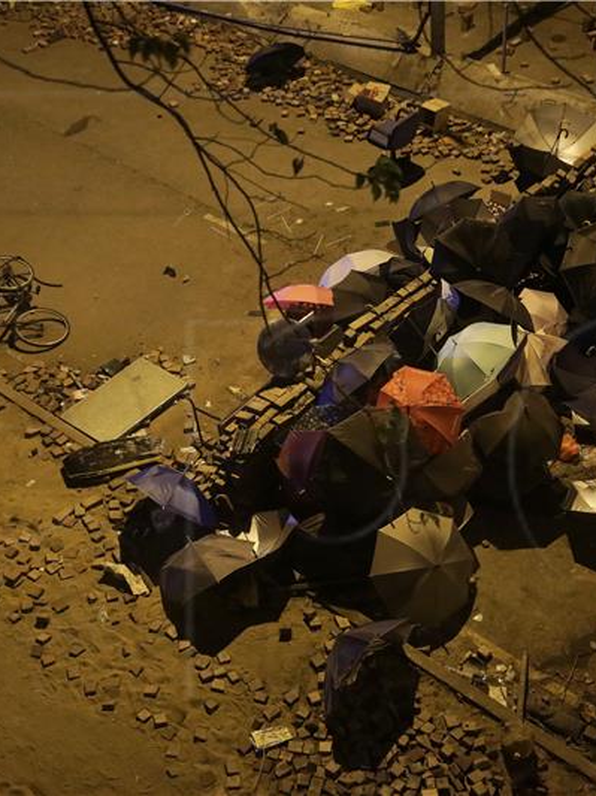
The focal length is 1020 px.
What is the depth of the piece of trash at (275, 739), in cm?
928.1
